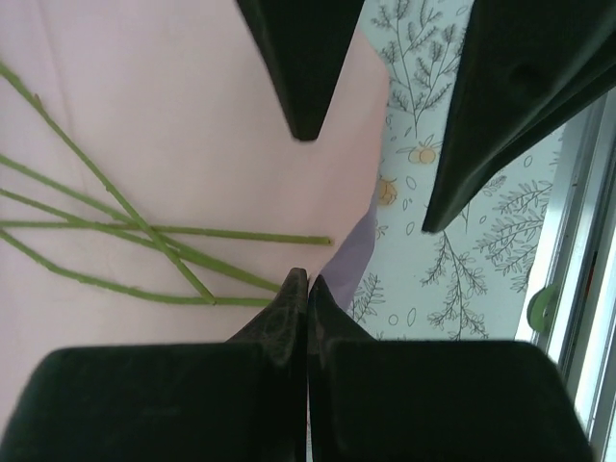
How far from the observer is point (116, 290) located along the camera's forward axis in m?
0.286

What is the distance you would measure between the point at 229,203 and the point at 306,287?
6.75 inches

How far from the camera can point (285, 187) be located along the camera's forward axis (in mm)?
272

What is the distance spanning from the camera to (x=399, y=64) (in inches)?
10.71

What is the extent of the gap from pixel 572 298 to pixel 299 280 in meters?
0.182

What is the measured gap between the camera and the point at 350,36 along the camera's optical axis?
0.486 ft

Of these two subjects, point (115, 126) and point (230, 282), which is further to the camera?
point (115, 126)

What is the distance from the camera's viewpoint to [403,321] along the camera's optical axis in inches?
9.16

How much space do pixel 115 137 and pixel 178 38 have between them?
103 mm

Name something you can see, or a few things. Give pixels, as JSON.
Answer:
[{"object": "lilac underside", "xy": [351, 252]}]

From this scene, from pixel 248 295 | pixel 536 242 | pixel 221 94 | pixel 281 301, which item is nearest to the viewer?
pixel 281 301

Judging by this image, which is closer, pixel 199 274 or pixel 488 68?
pixel 488 68

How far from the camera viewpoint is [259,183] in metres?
0.278

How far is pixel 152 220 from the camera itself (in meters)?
0.292

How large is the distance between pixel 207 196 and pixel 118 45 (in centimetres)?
18.4

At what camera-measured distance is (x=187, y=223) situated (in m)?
0.285

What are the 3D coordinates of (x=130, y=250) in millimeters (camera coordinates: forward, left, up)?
(291, 135, -15)

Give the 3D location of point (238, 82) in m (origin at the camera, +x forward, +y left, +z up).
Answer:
(0.302, 0.053, 0.120)
